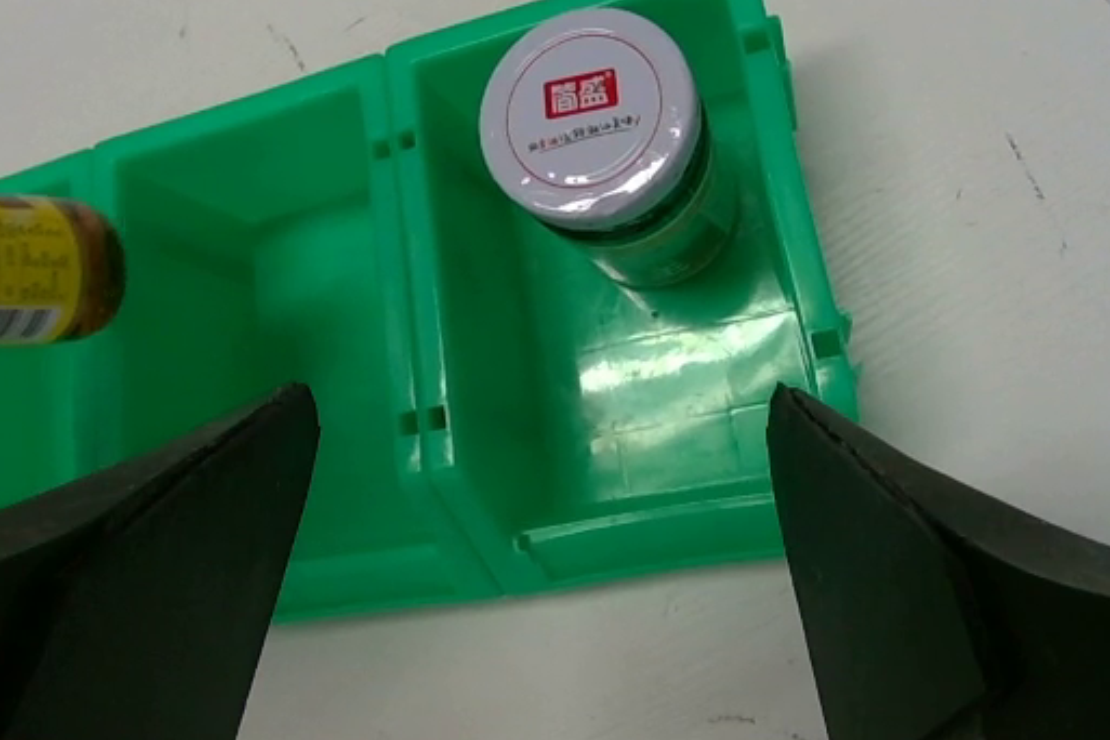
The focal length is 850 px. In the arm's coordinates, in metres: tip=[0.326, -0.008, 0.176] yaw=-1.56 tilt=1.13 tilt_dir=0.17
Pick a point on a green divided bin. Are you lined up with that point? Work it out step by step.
Green divided bin: at (539, 429)
Spot straight below the gripper: (702, 457)
Offset right in the image ≈ -0.058 m
Offset up in the image ≈ 0.011 m
Image right, in the arm's axes = (cos(yaw), sin(yaw)) = (cos(-1.56), sin(-1.56)) = (0.011, -1.000)
Image up, in the arm's axes = (-sin(yaw), cos(yaw)) = (1.000, 0.011)
Move = offset right × image right + offset up × image up = -0.058 × (0.011, -1.000) + 0.011 × (1.000, 0.011) = (0.010, 0.058) m
Goal = tip + move = (0.326, -0.008) + (0.010, 0.058) = (0.336, 0.050) m
Distance to move = √(0.010² + 0.058²) = 0.059 m
Lined up (within 0.02 m)? 0.059 ≥ 0.02, so no
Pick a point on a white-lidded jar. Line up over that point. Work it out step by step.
White-lidded jar: at (591, 117)
Spot straight below the gripper: (702, 457)
Offset right in the image ≈ -0.010 m
Offset up in the image ≈ 0.085 m
Image right, in the arm's axes = (cos(yaw), sin(yaw)) = (cos(-1.56), sin(-1.56)) = (0.011, -1.000)
Image up, in the arm's axes = (-sin(yaw), cos(yaw)) = (1.000, 0.011)
Move = offset right × image right + offset up × image up = -0.010 × (0.011, -1.000) + 0.085 × (1.000, 0.011) = (0.085, 0.011) m
Goal = tip + move = (0.326, -0.008) + (0.085, 0.011) = (0.411, 0.003) m
Distance to move = √(0.085² + 0.011²) = 0.086 m
Lined up before the move (within 0.02 m)? 0.086 ≥ 0.02, so no
